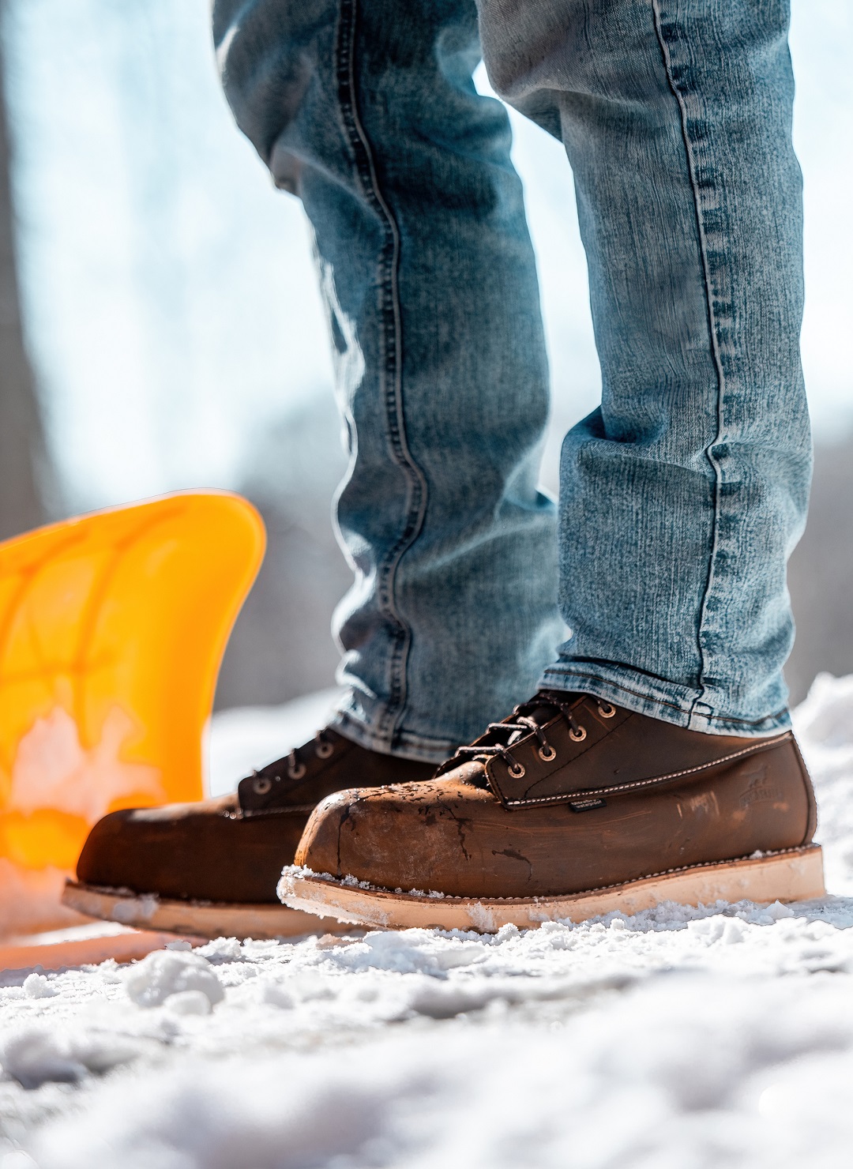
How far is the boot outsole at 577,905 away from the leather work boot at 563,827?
0.044 m
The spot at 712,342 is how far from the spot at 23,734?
0.588 m
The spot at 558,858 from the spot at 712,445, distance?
0.246 m
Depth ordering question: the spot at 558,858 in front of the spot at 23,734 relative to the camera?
yes
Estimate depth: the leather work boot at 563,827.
0.742 m
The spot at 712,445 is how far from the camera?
0.737 m
